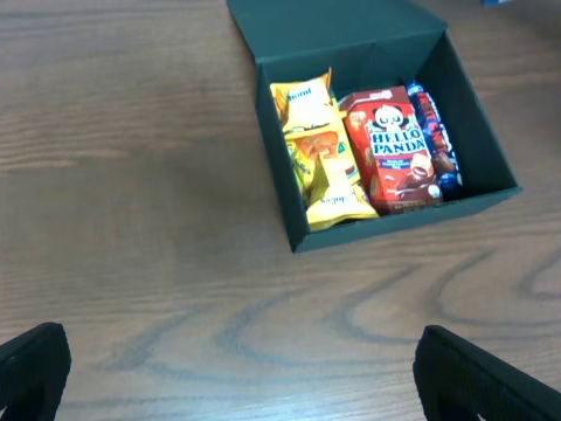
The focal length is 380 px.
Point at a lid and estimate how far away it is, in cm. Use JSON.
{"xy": [289, 27], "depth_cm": 40.9}
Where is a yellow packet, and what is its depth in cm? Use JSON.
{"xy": [307, 110], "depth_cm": 37.4}
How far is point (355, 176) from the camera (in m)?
0.38
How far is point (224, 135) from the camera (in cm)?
43.7
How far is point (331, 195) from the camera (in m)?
0.34
